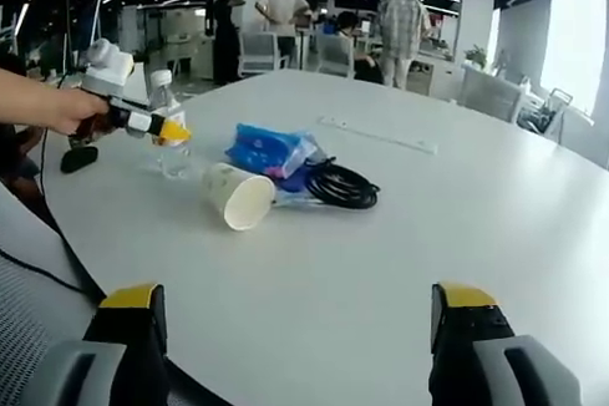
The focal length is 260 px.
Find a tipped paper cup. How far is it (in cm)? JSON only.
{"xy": [237, 194], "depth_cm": 30.3}
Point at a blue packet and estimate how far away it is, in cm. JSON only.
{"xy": [268, 150], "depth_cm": 43.5}
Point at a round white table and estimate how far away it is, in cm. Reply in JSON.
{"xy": [493, 229], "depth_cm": 32.7}
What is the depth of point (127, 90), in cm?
171.2
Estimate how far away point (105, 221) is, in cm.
31.2
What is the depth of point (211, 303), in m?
0.232
